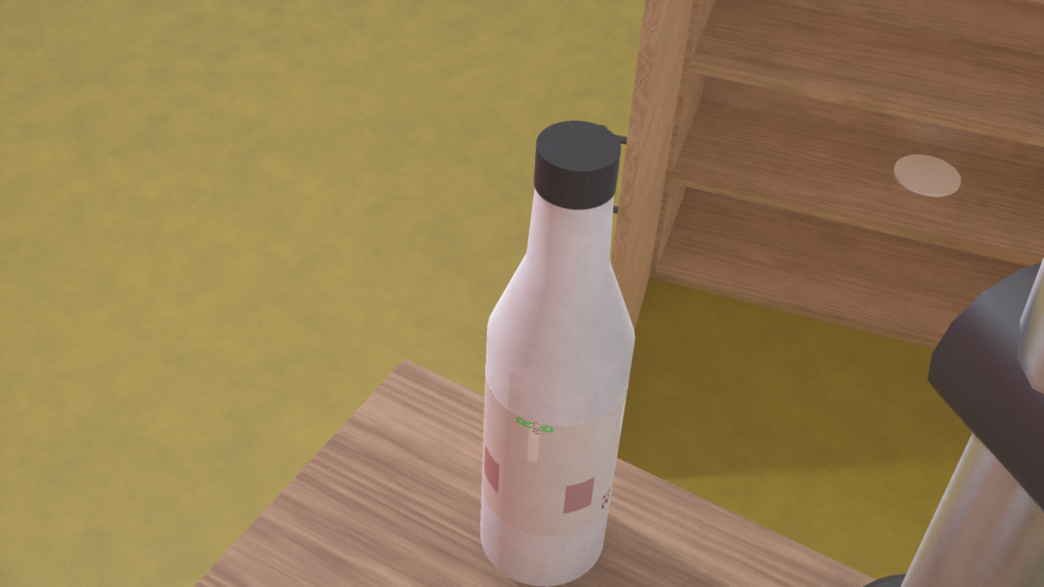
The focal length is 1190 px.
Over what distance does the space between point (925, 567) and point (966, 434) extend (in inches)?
49.33

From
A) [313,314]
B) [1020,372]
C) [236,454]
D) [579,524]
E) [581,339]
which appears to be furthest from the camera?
[313,314]

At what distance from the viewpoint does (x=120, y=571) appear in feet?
4.61

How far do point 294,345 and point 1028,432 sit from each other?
1400 mm

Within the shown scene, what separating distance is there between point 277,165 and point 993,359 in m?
1.71

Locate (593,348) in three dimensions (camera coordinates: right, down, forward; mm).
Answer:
(27, 21, 457)

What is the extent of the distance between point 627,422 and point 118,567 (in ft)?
2.19

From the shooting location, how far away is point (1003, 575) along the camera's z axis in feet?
1.38

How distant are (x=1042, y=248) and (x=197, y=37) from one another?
1.53 meters

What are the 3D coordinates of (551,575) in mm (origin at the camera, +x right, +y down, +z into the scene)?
(14, 130, 550)

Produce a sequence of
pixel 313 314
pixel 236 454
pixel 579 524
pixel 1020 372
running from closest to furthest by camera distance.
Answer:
pixel 1020 372
pixel 579 524
pixel 236 454
pixel 313 314

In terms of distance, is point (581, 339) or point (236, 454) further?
point (236, 454)

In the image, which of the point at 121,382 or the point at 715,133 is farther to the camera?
the point at 715,133

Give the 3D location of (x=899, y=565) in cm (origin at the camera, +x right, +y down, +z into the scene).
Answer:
(46.2, 33.3, 145.9)

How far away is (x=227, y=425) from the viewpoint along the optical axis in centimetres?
157.3

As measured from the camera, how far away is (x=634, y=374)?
167.3 centimetres

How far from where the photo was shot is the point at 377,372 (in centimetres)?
165.5

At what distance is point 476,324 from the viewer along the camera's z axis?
5.679 feet

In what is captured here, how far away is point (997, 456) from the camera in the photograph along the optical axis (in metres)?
0.39

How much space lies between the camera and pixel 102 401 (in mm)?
1594

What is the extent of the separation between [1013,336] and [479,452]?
30.1 centimetres

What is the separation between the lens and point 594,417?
0.48 meters
